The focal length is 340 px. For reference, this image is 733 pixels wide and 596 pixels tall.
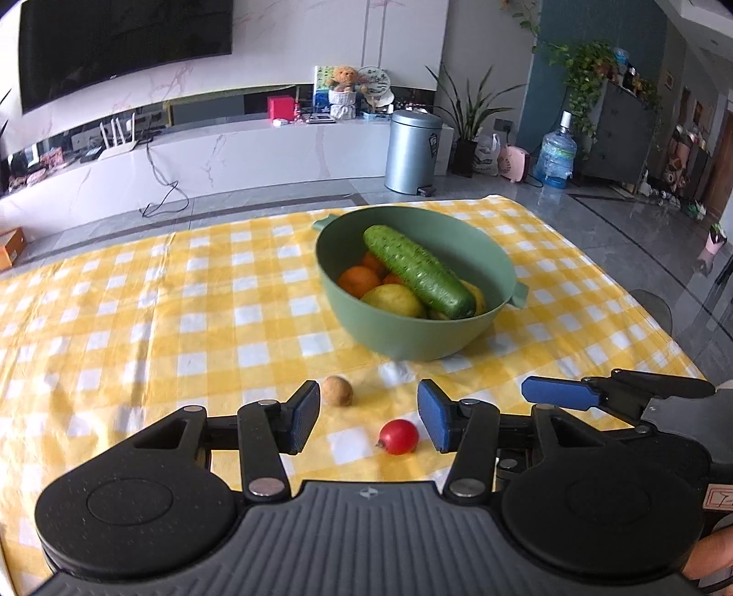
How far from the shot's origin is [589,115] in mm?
1966

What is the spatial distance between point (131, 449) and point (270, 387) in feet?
0.760

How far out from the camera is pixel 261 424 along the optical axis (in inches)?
3.45

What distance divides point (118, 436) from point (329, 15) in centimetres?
194.8

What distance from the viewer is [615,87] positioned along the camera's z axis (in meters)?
1.746

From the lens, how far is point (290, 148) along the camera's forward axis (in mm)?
1522

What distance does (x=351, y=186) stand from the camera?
5.480 ft

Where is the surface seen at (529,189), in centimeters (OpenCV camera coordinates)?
(107.7, -78.4, 201.0)

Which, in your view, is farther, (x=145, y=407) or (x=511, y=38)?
(x=511, y=38)

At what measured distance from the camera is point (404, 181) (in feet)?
5.280

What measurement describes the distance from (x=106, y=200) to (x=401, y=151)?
1491 mm

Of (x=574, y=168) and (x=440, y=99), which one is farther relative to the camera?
(x=574, y=168)

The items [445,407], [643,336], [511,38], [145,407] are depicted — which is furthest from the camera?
[511,38]

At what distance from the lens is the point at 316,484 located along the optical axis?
0.200 ft

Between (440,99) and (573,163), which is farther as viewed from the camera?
(573,163)

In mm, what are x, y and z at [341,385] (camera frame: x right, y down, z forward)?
(-21, 64, 270)

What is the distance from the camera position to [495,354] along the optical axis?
1.118ft

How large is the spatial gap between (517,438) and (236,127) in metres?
1.784

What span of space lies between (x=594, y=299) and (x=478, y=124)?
179.9cm

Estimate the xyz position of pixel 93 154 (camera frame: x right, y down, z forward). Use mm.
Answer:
(-1378, -761, 1167)

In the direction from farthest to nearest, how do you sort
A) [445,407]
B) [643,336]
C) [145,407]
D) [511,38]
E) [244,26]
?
[511,38]
[244,26]
[643,336]
[145,407]
[445,407]

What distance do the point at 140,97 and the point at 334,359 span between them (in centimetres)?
182.2

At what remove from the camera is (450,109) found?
1.891 meters
